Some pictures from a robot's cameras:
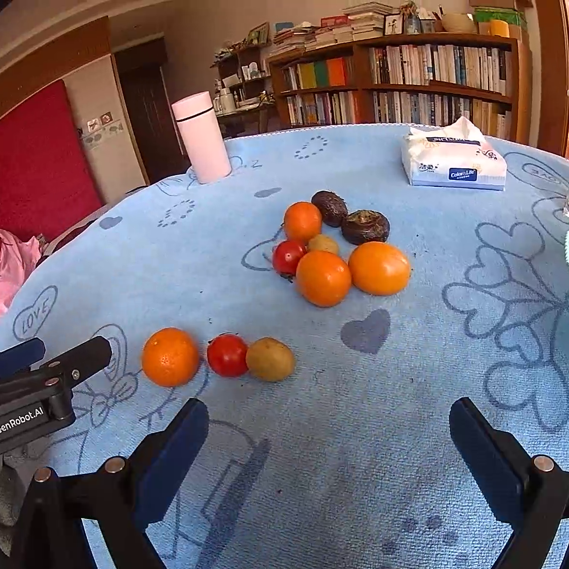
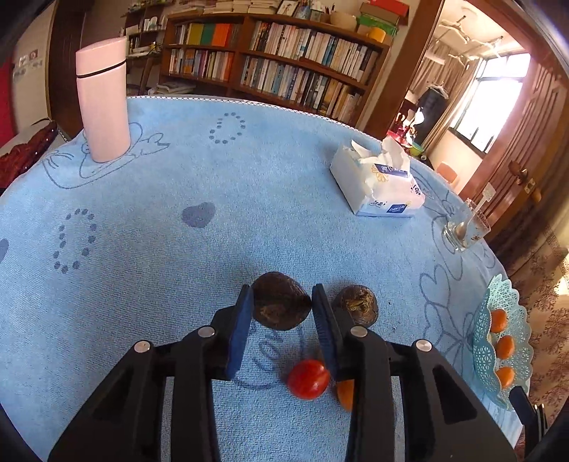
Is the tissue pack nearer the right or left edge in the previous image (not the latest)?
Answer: Right
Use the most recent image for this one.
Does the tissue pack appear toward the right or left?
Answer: Right
